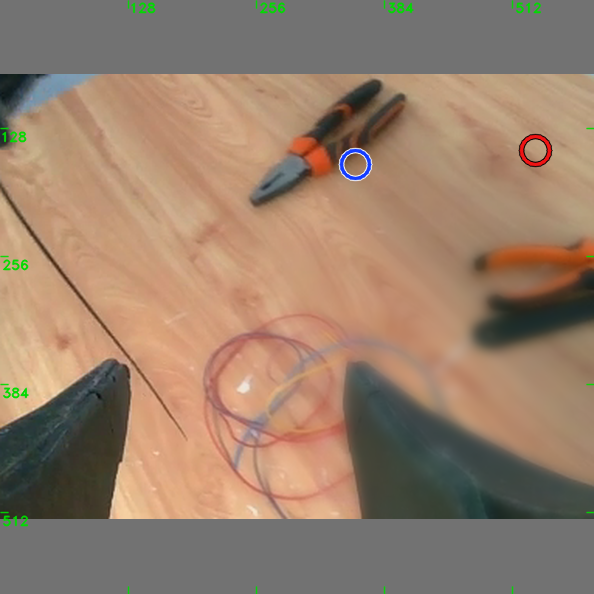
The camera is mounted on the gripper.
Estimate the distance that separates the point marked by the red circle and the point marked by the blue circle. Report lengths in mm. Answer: 170mm
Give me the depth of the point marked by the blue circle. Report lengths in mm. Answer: 612mm
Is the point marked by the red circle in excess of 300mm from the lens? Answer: yep
